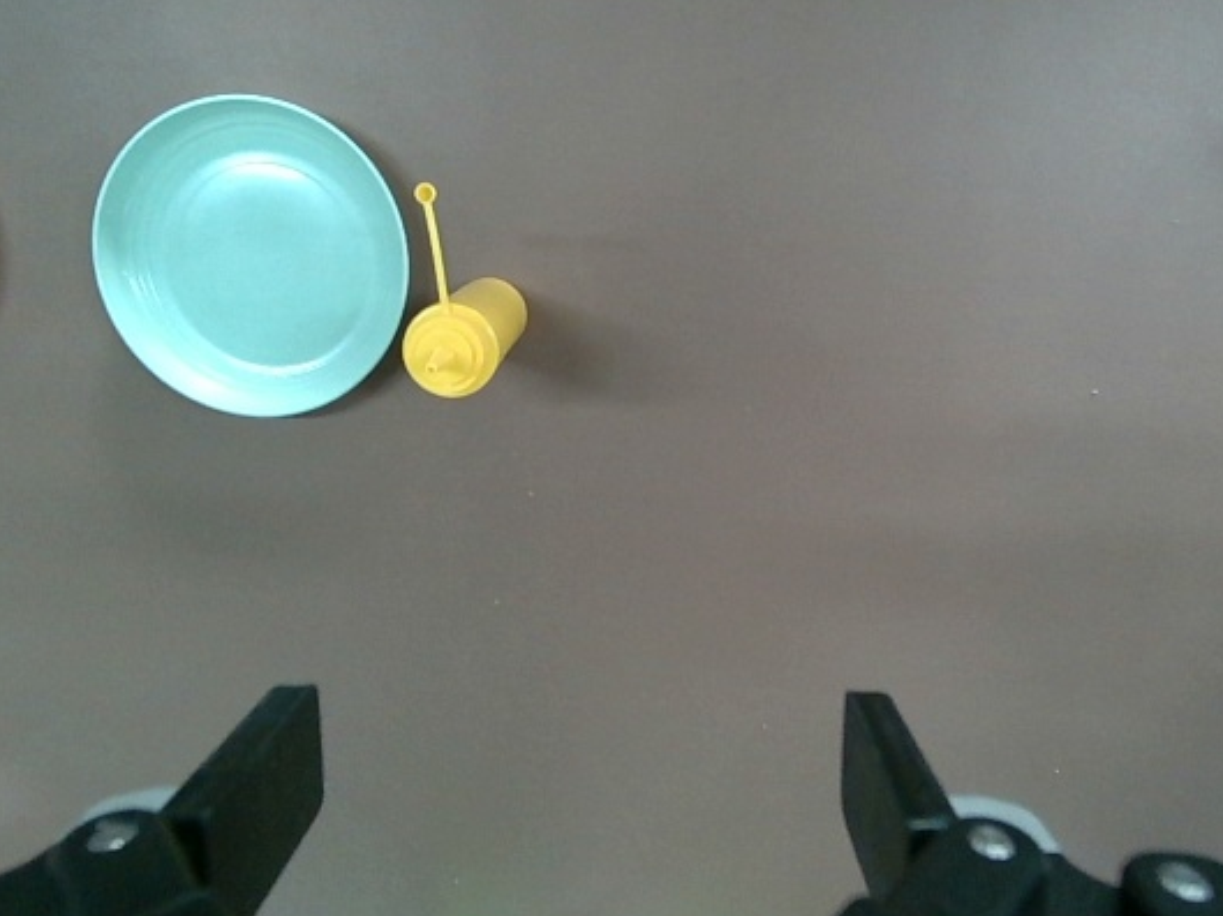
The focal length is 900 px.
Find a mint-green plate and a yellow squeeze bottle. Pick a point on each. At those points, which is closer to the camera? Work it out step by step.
Mint-green plate: pixel (250, 237), depth ~ 57.0 cm
Yellow squeeze bottle: pixel (461, 336), depth ~ 43.1 cm
Comparison: 43.1 < 57.0
Answer: yellow squeeze bottle
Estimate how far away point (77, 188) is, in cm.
57.2
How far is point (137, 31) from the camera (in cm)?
55.2
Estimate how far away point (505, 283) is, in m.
0.557
